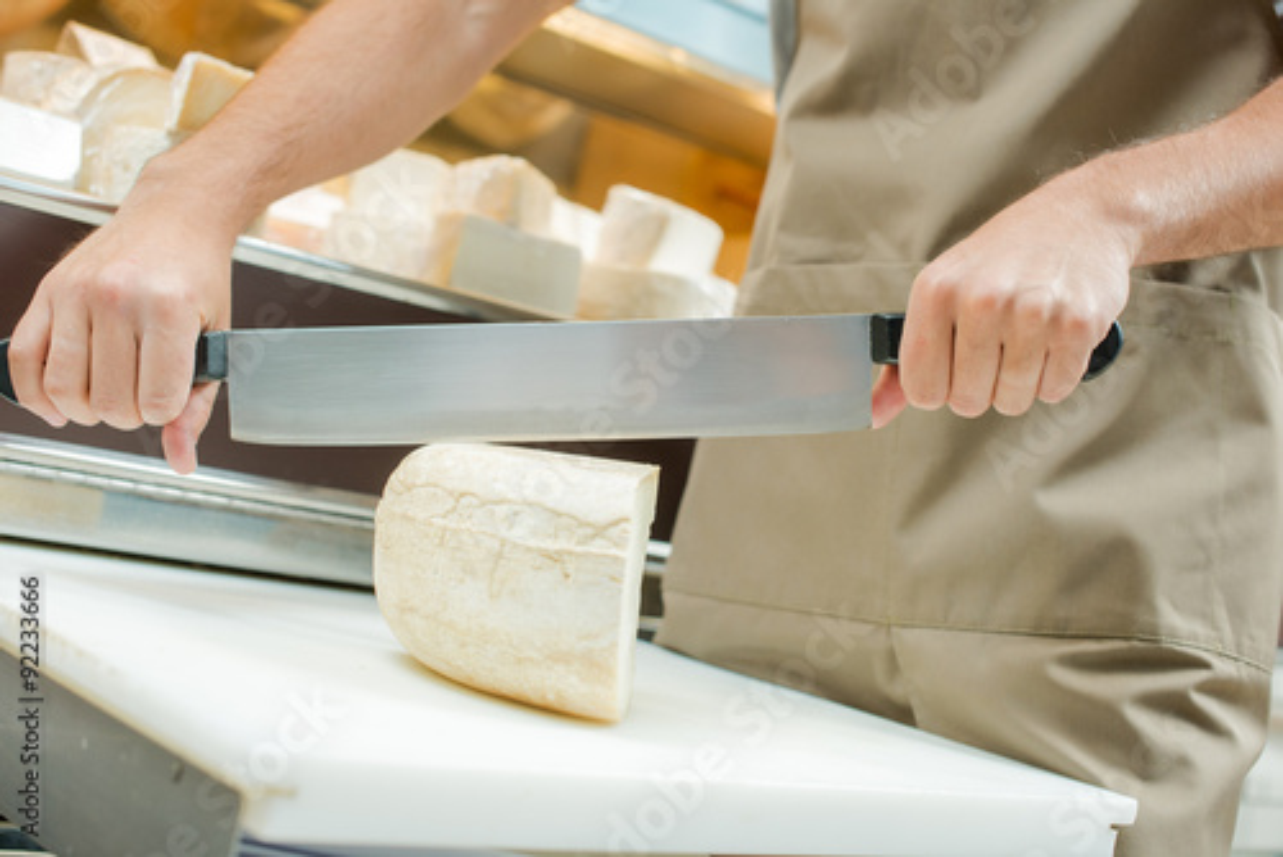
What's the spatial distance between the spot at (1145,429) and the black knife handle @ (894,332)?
About 162 millimetres, straight-line.
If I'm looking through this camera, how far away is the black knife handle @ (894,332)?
That's 904 millimetres.
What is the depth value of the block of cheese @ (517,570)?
It's roughly 842 millimetres from the lens.
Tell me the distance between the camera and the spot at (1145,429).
Its depth is about 949 millimetres.
